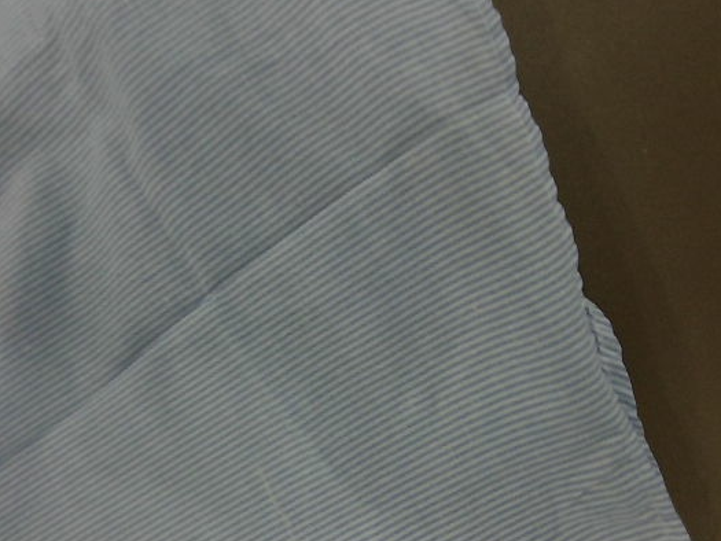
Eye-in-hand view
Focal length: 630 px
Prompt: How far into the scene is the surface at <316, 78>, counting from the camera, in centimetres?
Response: Its depth is about 21 centimetres.

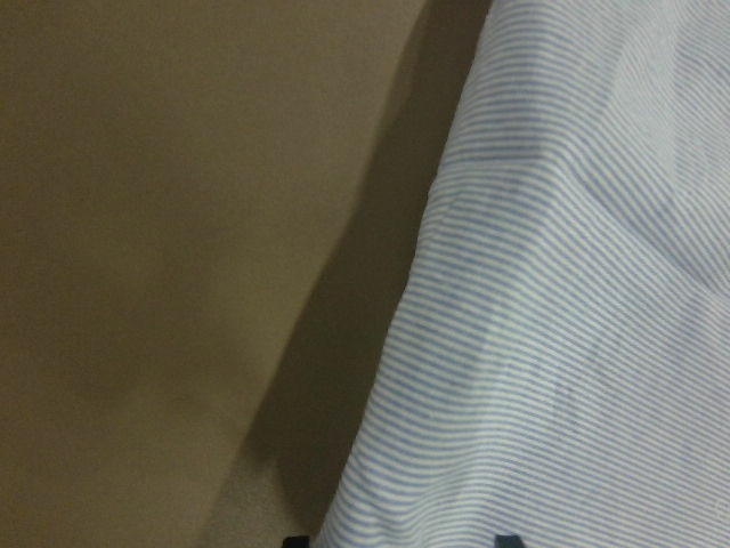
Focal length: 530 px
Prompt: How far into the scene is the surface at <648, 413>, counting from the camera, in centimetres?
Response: Its depth is about 21 centimetres.

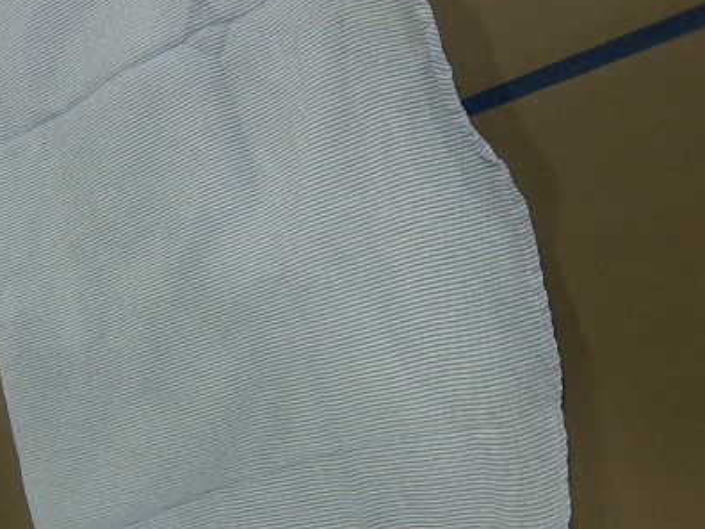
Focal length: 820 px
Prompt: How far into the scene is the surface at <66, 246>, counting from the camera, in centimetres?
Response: Its depth is about 54 centimetres.

